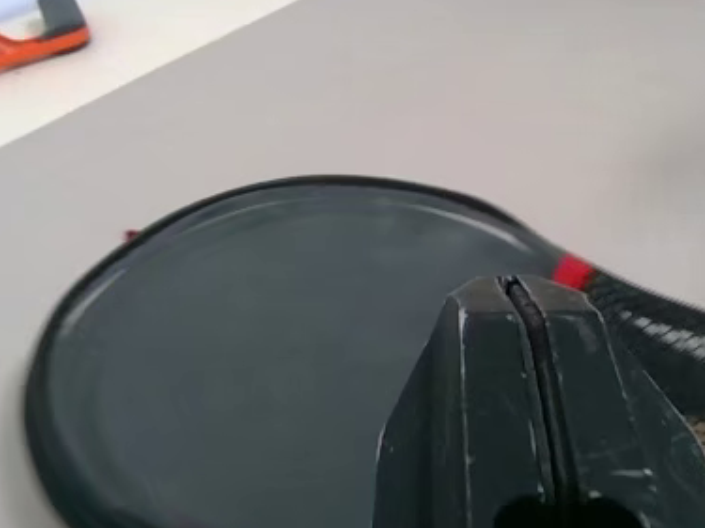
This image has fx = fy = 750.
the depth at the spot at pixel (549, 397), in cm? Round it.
Roughly 7 cm from the viewpoint.
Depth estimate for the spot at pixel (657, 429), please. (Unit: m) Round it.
Around 0.06 m.
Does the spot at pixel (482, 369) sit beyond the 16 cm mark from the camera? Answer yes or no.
no
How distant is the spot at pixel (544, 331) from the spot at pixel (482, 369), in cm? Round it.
It comes to 1 cm.
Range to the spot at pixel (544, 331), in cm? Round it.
Around 7 cm.
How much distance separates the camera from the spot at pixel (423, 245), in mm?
Estimated at 301 mm.
